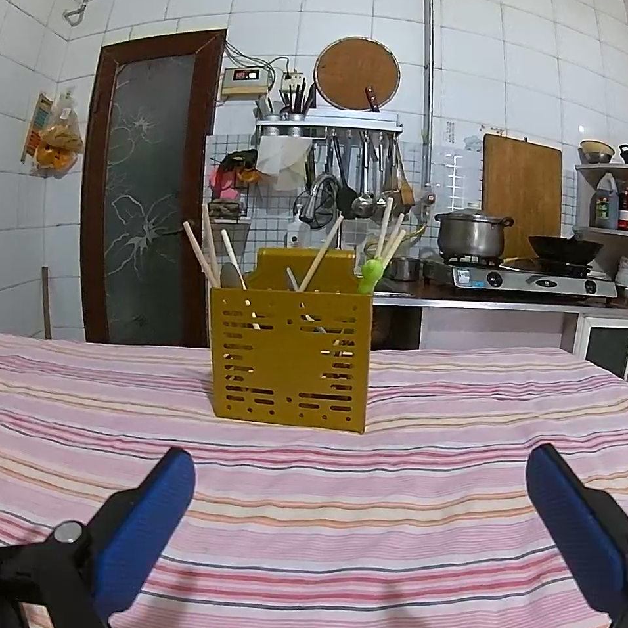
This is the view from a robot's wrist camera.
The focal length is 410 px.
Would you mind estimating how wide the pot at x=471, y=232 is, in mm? Around 231 millimetres
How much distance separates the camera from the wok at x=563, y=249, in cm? Around 139.3 centimetres
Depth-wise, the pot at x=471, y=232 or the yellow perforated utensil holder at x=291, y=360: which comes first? The yellow perforated utensil holder
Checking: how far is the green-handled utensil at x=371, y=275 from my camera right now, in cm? Around 34.6 centimetres
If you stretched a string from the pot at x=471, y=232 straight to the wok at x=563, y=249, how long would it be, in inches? Around 15.9 inches
